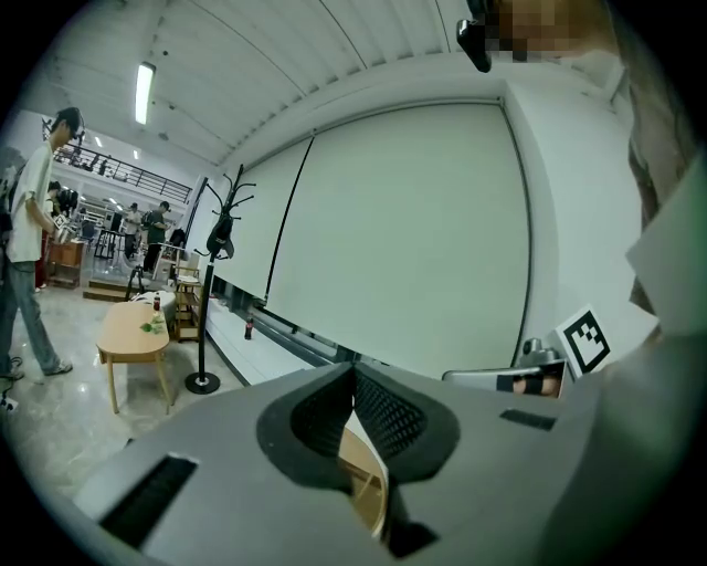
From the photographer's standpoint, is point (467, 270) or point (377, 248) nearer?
point (467, 270)

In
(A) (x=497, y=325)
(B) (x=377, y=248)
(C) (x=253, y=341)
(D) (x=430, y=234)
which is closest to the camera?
(A) (x=497, y=325)

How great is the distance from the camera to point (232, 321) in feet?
5.312

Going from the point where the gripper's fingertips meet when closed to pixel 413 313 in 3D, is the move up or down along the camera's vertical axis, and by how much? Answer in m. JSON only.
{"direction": "down", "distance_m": 0.102}

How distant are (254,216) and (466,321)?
2.212 m

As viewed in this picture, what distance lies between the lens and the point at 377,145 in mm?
1052

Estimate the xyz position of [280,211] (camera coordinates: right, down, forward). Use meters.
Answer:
(-0.707, -0.690, 1.472)

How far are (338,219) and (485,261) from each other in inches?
36.32

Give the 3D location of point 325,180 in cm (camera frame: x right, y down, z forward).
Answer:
(-22.9, -84.2, 124.2)

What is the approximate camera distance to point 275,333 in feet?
4.842

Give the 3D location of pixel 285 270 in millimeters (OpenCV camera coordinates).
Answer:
(-554, -103, 1312)

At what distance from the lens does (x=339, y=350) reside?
3.390ft

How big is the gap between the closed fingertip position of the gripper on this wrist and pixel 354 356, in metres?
1.093

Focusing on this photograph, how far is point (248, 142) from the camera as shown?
1.748 metres

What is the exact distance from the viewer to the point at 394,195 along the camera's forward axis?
3.089ft

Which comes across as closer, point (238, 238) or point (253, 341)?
point (253, 341)

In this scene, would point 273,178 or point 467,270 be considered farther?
point 273,178

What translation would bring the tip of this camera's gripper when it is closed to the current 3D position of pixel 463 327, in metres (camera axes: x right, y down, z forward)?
(0.513, 0.159, 0.583)

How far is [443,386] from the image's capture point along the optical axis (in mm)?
71

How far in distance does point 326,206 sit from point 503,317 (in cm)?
129.8

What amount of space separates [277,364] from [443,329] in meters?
1.096

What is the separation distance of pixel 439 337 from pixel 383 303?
0.333 m

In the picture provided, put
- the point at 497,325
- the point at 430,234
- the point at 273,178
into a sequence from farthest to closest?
the point at 273,178
the point at 430,234
the point at 497,325

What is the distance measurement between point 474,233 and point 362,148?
104.8 centimetres

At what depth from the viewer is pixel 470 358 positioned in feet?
2.151

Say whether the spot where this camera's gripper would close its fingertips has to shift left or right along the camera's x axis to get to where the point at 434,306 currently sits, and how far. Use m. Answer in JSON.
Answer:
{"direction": "right", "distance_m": 0.393}

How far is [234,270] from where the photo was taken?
1.787 metres
